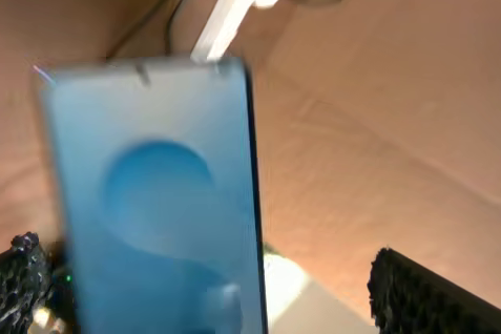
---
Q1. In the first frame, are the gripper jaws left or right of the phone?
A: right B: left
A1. A

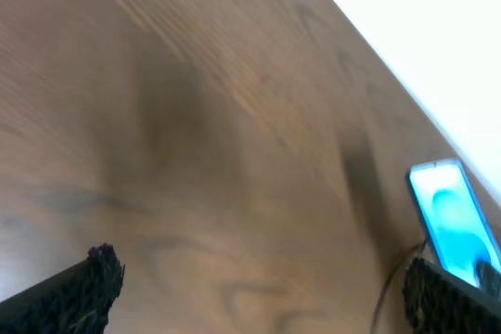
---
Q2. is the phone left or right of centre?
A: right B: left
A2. A

